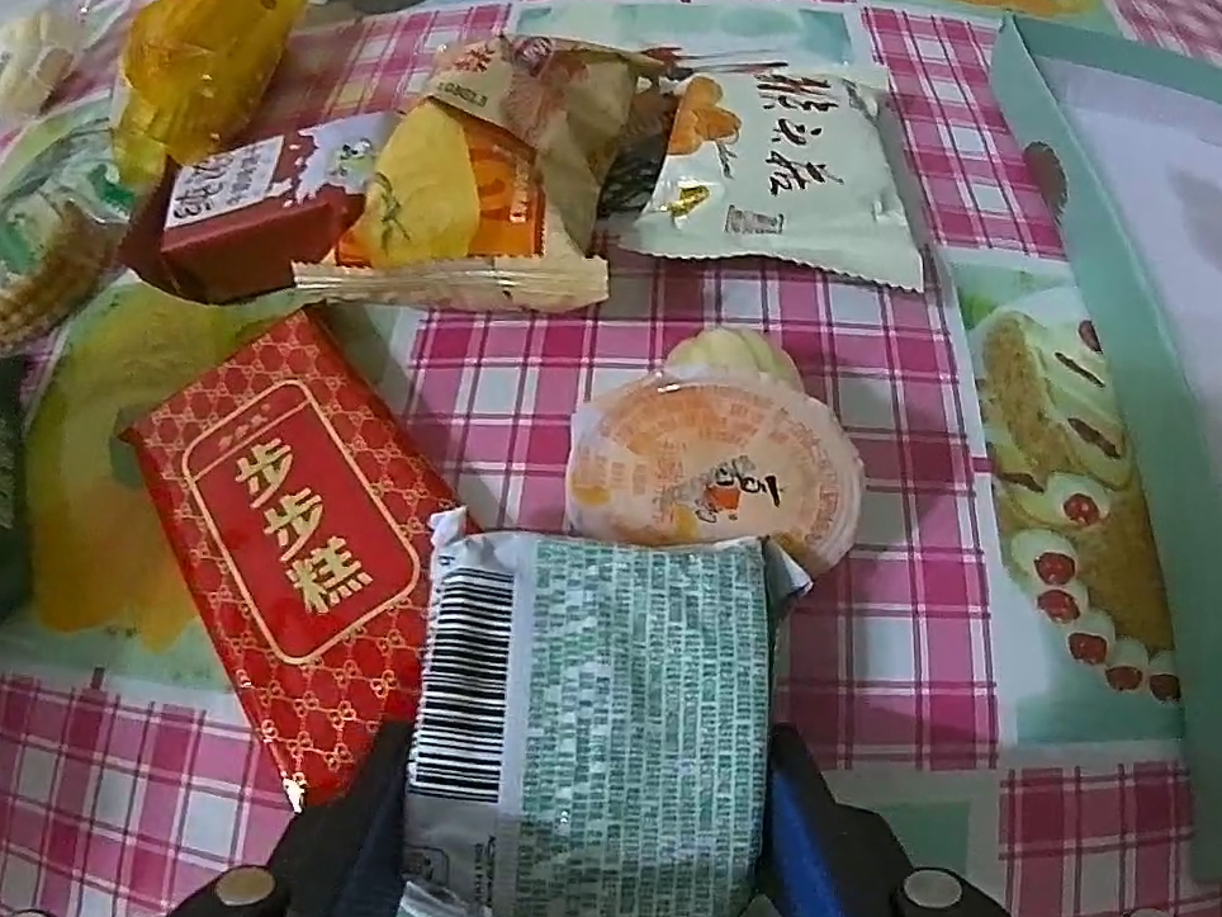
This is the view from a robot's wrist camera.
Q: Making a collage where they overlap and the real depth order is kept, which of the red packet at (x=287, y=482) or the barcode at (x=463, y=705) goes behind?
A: the red packet
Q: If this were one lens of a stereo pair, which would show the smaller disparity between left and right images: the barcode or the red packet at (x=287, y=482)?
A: the red packet
